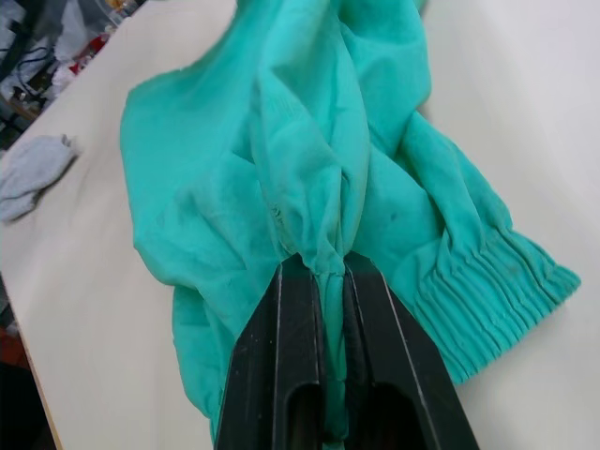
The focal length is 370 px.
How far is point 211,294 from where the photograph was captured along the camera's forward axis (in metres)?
0.118

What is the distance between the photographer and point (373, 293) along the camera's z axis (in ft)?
0.232

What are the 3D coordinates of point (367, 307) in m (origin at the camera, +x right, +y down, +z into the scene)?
(0.012, 0.016, 0.068)

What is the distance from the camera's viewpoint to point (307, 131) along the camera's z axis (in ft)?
0.340

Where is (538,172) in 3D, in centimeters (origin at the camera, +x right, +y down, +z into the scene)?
(7.8, -1.6, 11.9)

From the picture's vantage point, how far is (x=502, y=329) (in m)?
0.091

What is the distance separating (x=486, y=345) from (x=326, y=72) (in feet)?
0.362

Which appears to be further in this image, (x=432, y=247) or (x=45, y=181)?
(x=45, y=181)

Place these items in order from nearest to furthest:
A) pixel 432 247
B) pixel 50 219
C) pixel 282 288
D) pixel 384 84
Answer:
pixel 282 288
pixel 432 247
pixel 384 84
pixel 50 219

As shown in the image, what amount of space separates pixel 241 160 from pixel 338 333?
0.293ft

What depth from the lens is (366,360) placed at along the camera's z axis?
0.061 metres

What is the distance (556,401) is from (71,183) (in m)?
0.468

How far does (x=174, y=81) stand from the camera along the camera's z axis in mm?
261

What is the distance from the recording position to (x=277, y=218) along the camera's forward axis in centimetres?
9.3

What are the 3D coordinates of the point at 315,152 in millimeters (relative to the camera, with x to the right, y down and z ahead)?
(4, -18, 97)

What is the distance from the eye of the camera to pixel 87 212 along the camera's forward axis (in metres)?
0.356

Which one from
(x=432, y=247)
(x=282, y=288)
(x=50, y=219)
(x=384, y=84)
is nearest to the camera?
(x=282, y=288)

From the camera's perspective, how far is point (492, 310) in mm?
93

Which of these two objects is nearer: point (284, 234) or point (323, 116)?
point (284, 234)

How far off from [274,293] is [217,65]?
225mm

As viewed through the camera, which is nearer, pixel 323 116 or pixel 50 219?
pixel 323 116

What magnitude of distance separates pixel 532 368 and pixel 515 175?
62 millimetres
